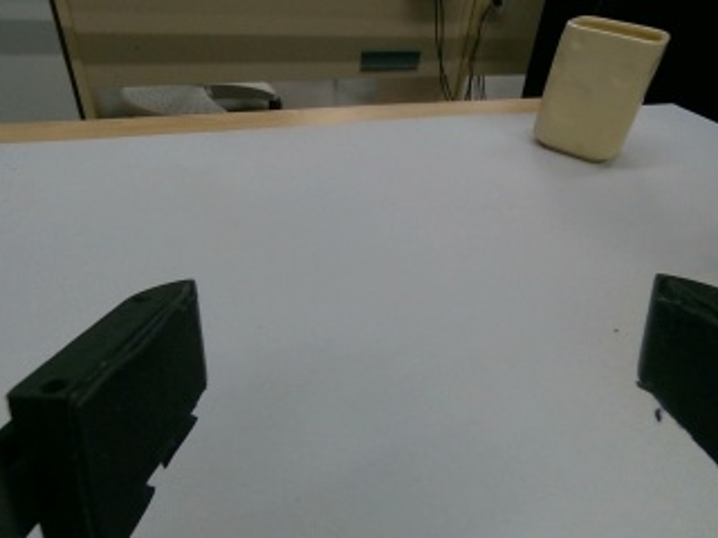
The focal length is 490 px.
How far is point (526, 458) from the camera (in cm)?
20.1
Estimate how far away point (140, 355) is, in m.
0.07
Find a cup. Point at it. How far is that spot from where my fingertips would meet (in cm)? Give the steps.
Where the fingertips would meet: pixel (412, 301), depth ≈ 11.4 cm
Cup: pixel (609, 50), depth ≈ 40.2 cm
Forward = object depth - fingertip depth = 40.2 - 11.4 = 28.8 cm
Right of the fingertips ≈ 18.8 cm
Down from the fingertips ≈ -18.9 cm
Straight-line distance = sqrt(forward^2 + right^2 + down^2) = sqrt(28.8^2 + 18.8^2 + (-18.9)^2) = 39.2 cm
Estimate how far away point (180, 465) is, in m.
0.18
